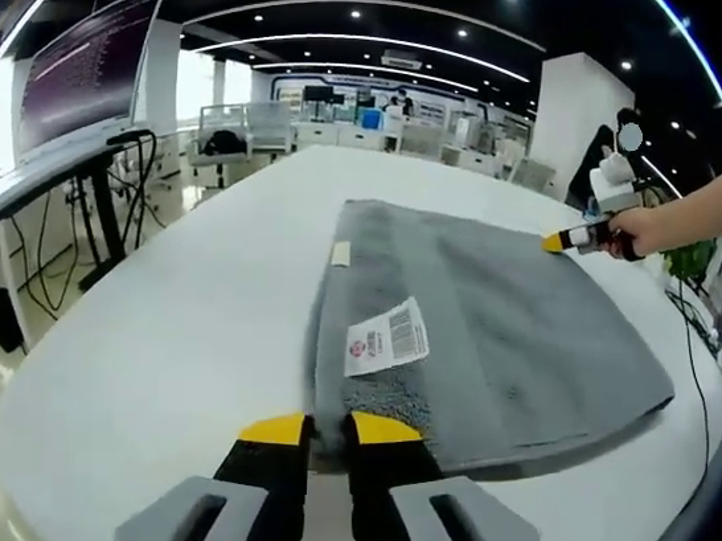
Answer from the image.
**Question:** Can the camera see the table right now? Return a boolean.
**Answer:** True

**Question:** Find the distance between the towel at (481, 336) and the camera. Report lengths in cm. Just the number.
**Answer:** 17.6

